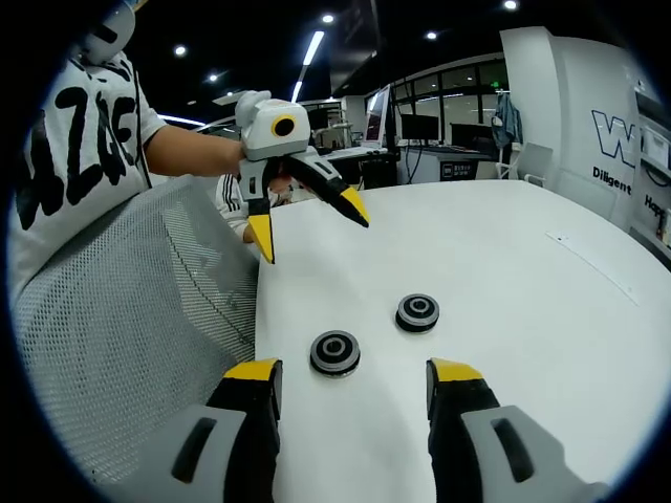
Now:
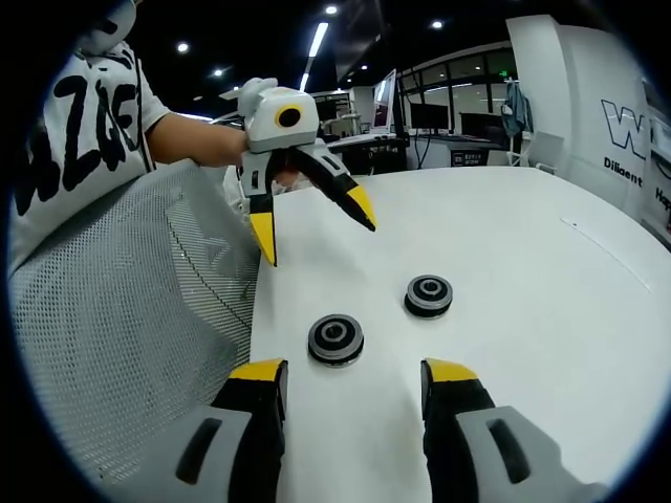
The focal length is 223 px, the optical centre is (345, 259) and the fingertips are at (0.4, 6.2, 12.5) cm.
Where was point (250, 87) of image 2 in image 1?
[246, 100]
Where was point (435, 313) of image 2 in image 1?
[424, 329]
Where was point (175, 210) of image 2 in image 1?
[176, 226]
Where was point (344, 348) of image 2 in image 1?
[343, 361]
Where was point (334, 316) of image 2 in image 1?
[334, 333]
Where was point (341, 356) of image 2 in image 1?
[340, 368]
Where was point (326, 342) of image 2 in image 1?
[327, 355]
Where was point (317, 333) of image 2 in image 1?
[318, 347]
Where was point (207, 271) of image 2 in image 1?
[209, 288]
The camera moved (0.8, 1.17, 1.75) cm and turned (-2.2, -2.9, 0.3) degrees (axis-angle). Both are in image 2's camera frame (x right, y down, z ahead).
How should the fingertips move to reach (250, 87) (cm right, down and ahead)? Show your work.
In image 1: (246, 100)
Lens distortion: too large to triangulate
Depth by eye: about 16.2 cm
Right of the camera: about -9.7 cm
Down from the camera: about -17.6 cm
From the fingertips = (right, down, depth) - fingertips = (-9.7, -17.6, 16.2) - (0.4, 6.2, 12.5) = (-10.1, -23.8, 3.7) cm
Is that point where the fingertips would close? no
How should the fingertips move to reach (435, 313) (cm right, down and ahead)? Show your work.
In image 1: (424, 329)
Lens distortion: small
With the camera's turn undone = (424, 329) rotated by (2.2, 2.9, -0.3) degrees = (436, 321)
Parallax in y = 321 - 313 = 8 px, too small to triangulate
Depth by eye: about 17.8 cm
Right of the camera: about 7.8 cm
Down from the camera: about 4.7 cm
From the fingertips = (right, down, depth) - fingertips = (7.8, 4.7, 17.8) - (0.4, 6.2, 12.5) = (7.4, -1.5, 5.3) cm
Is that point where the fingertips would close? no
